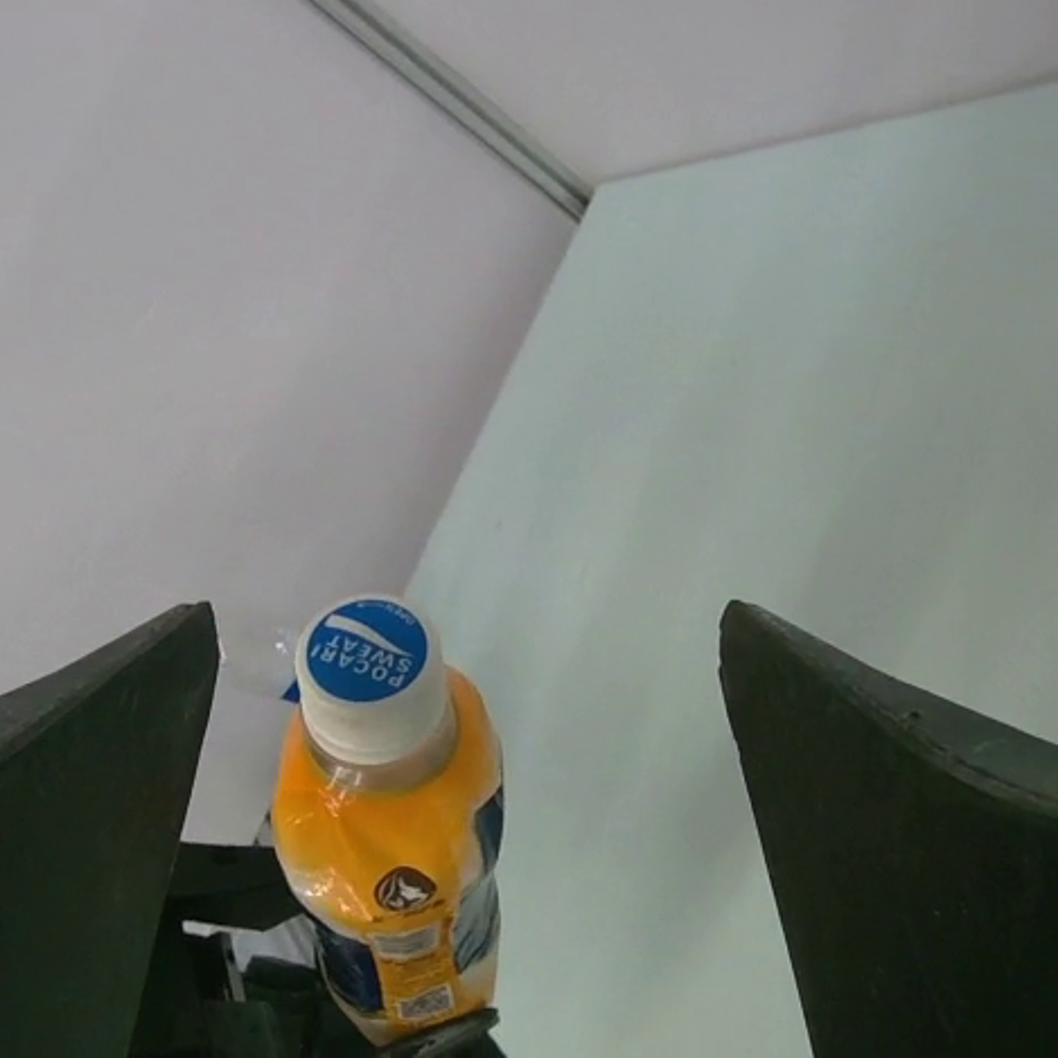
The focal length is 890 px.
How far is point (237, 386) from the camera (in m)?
0.844
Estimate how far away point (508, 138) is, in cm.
91.3
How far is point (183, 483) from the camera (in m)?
0.834
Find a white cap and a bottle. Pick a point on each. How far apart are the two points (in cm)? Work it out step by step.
White cap: at (368, 653), depth: about 18.4 cm
Bottle: at (389, 781), depth: about 19.7 cm
Difference in the image plane: about 3.1 cm
Depth difference = 19.7 - 18.4 = 1.3 cm
Distance = sqrt(difference in the image plane^2 + depth difference^2) = sqrt(3.1^2 + 1.3^2) = 3.4 cm
